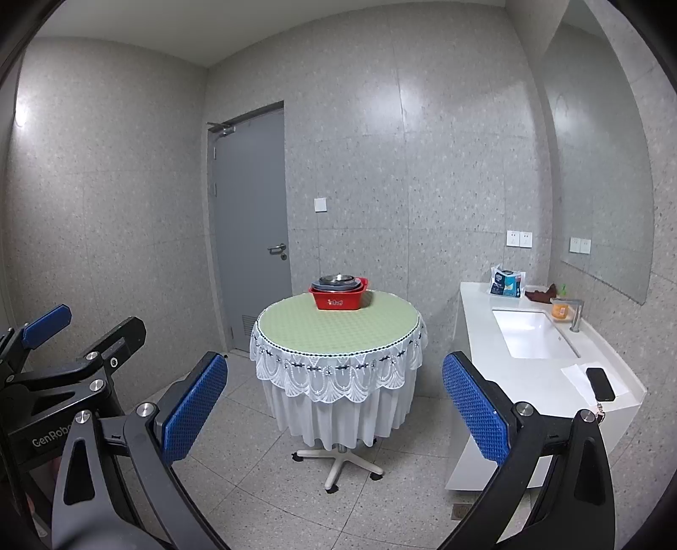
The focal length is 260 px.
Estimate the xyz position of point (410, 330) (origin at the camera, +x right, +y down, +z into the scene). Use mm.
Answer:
(229, 153, 755)

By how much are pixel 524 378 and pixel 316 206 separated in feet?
4.785

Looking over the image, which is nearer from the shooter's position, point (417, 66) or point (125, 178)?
point (417, 66)

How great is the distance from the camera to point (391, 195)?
4.654 ft

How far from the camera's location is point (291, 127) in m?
1.554

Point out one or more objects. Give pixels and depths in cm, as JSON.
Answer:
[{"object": "white sink counter", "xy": [533, 376], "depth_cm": 53.4}]

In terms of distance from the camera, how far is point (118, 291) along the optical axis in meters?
1.362

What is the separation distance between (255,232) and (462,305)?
1.515m

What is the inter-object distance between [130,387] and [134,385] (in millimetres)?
44

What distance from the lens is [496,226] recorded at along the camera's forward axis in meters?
1.213

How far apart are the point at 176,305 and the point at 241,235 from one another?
0.805 m

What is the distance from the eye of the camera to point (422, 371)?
1.579 m

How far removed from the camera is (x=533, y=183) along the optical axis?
41.58 inches

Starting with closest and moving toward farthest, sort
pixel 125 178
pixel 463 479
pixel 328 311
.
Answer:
pixel 463 479 → pixel 328 311 → pixel 125 178

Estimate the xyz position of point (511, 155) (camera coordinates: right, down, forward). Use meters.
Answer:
(0.976, -0.684, 1.069)

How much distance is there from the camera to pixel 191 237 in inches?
77.72

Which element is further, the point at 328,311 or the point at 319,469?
the point at 319,469

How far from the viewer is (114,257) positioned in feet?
4.335
